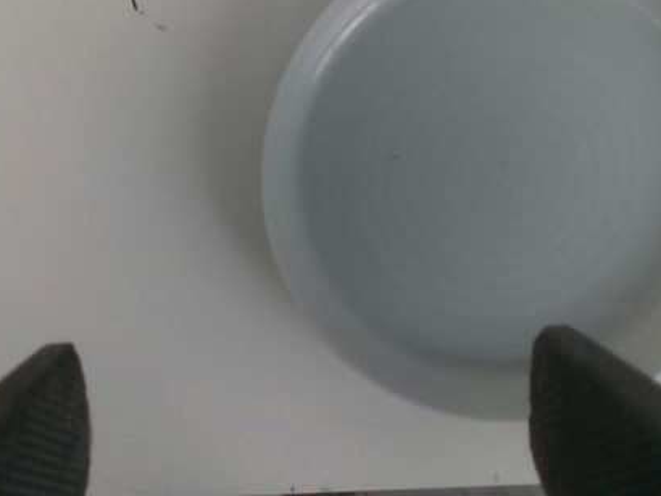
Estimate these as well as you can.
Determine the left-right offset of the pale grey bowl at column 516, row 158 from the fingertips. (in mm) Reply in plain English.
=> Best guess: 80 mm to the right.
Distance from the jaw tips to the pale grey bowl at column 516, row 158 along the approach axis (mm)? Reply in plain English.
=> 158 mm ahead.
